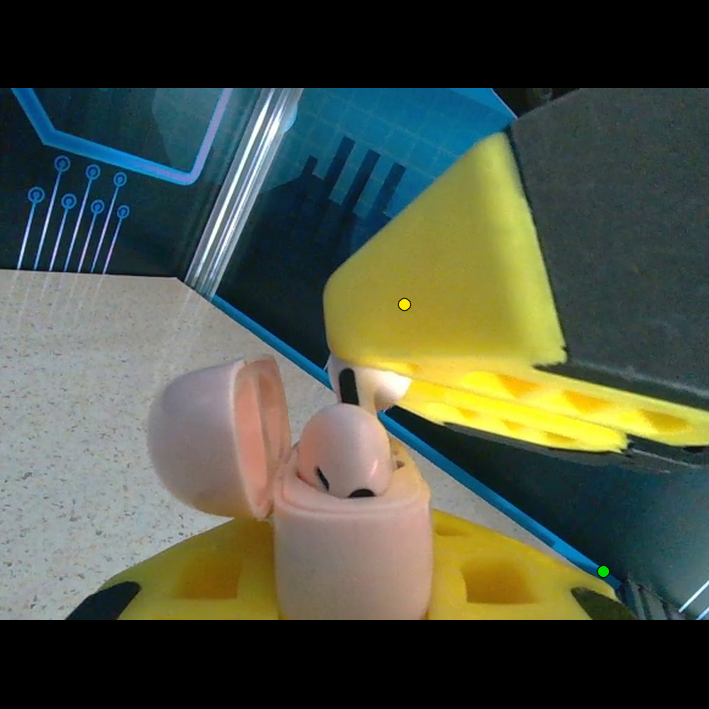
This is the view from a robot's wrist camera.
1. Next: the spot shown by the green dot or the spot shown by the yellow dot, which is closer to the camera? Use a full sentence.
Measured from the camera, the closer of the spot shown by the green dot and the spot shown by the yellow dot is the spot shown by the yellow dot.
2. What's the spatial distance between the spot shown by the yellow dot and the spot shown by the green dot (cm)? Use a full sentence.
From the spot shown by the yellow dot to the spot shown by the green dot it is 65.4 cm.
